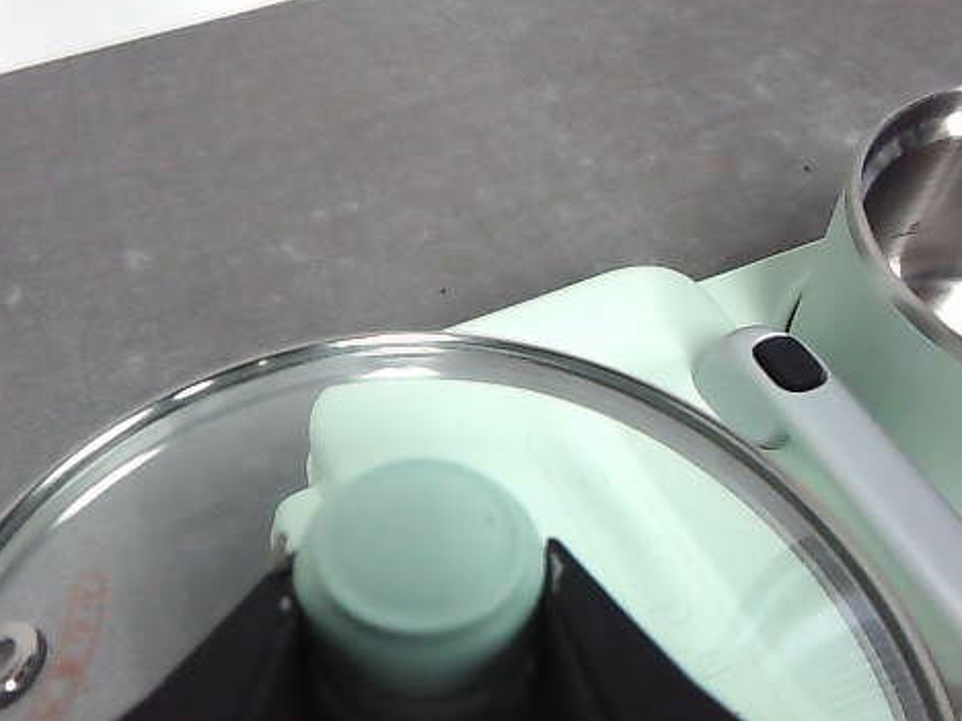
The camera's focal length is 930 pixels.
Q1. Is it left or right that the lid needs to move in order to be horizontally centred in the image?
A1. Right

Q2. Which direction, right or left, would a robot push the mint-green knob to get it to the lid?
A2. Left

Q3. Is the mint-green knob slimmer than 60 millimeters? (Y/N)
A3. Y

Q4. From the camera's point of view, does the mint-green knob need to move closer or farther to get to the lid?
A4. Farther

